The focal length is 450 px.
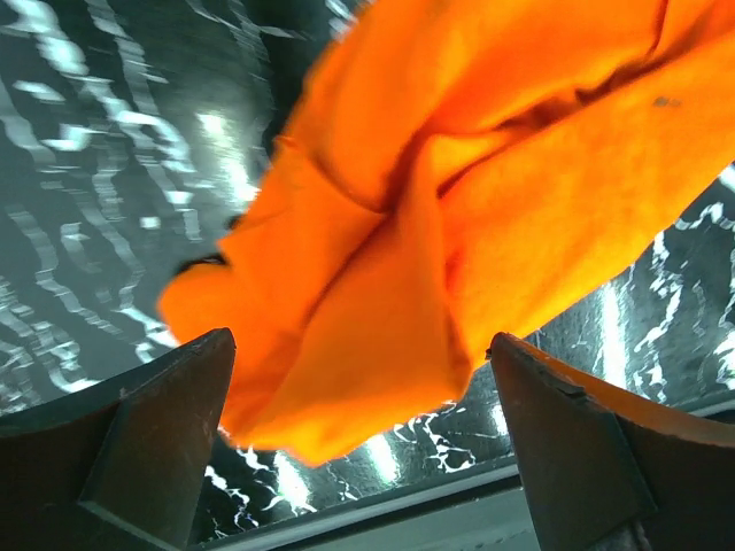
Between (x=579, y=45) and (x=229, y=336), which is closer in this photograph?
(x=229, y=336)

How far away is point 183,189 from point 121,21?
71 millimetres

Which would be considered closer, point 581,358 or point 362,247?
point 362,247

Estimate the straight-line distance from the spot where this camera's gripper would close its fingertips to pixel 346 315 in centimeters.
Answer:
3.5

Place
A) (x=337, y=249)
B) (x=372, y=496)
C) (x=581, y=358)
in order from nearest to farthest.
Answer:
1. (x=337, y=249)
2. (x=581, y=358)
3. (x=372, y=496)

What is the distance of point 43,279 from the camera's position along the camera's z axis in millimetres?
229

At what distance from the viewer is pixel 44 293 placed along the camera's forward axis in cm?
23.4

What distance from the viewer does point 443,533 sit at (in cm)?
37.9

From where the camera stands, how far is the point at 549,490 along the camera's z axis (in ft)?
0.349

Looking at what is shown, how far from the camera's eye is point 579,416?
0.092 metres

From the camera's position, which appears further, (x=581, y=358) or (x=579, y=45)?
(x=581, y=358)

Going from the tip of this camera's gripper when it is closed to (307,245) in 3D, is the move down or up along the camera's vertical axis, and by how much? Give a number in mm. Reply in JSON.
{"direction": "up", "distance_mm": 34}

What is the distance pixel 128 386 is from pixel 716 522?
0.103 meters

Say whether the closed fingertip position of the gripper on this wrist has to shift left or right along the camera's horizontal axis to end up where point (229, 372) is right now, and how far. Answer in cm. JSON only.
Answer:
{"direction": "left", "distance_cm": 4.4}

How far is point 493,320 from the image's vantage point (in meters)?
0.191

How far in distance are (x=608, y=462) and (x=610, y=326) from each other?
0.755 ft

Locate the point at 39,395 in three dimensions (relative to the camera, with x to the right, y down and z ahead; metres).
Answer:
(-0.199, 0.070, 0.267)

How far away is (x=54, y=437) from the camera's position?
63 millimetres

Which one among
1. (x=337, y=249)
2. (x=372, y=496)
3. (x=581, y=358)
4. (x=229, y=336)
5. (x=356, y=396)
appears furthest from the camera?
(x=372, y=496)

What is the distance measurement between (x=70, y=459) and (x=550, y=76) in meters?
0.198

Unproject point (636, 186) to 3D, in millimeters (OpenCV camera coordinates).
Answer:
(115, -40, 190)

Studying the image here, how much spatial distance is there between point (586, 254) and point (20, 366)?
12.11 inches

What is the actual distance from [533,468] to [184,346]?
0.098 metres

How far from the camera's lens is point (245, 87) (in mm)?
193

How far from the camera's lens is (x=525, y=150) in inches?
7.27

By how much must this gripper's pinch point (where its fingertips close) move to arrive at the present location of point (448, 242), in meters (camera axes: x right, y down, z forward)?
(0.035, -0.035, 0.036)

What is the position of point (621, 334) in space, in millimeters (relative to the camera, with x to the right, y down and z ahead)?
(164, 36, 288)
